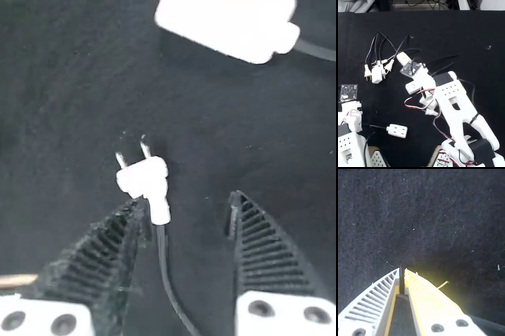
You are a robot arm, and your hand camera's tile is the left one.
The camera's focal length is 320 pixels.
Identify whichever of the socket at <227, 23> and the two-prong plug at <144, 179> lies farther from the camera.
the two-prong plug

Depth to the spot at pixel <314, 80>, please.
0.15 meters

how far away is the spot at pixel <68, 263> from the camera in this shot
0.09 meters

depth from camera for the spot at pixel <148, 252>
0.19 meters

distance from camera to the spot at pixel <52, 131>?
0.16 meters

